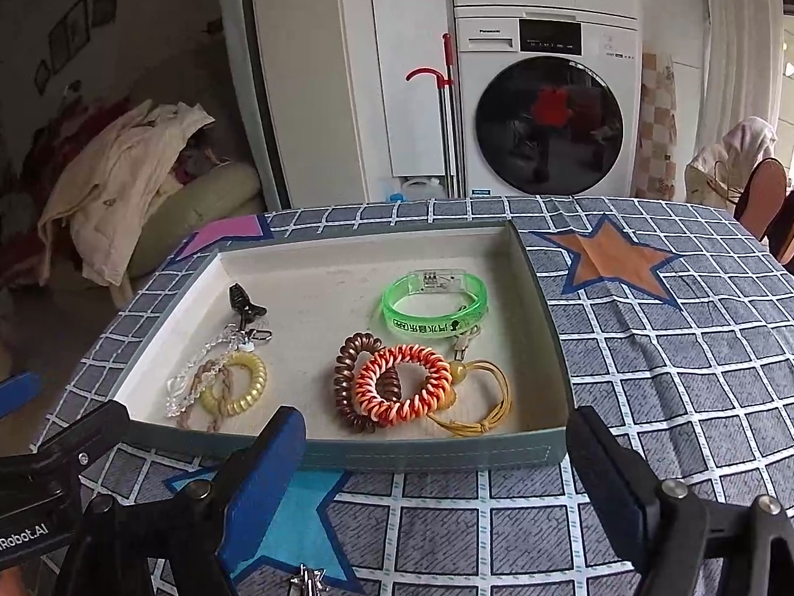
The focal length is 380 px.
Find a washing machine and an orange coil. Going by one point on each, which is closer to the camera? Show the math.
Washing machine: at (551, 82), depth ≈ 98.9 cm
Orange coil: at (388, 411), depth ≈ 18.7 cm
Comparison: 18.7 < 98.9
Closer: orange coil
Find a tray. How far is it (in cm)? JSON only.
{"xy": [320, 287], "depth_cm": 31.8}
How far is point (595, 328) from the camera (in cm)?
25.5
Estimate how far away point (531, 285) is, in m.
0.256
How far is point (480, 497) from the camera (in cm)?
16.8
